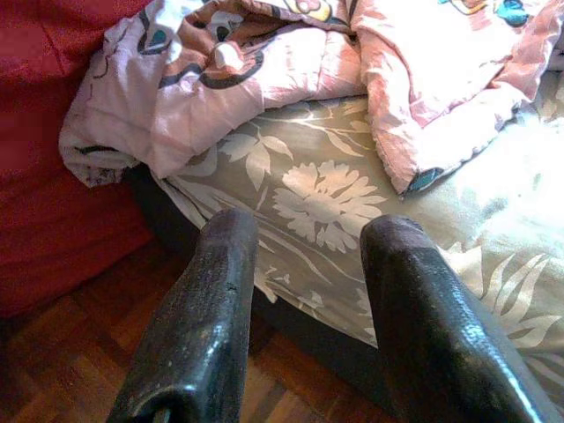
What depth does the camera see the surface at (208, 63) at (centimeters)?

Approximately 39.0 cm

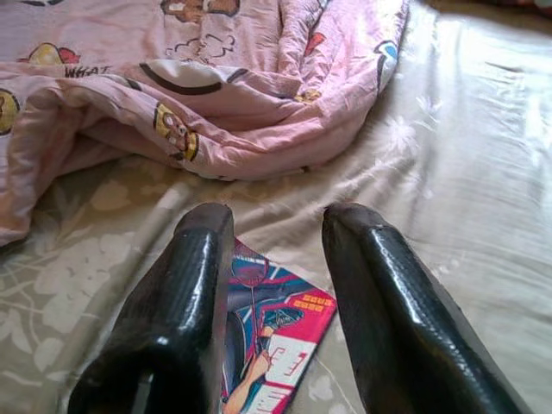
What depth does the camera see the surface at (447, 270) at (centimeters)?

Approximately 40.3 cm

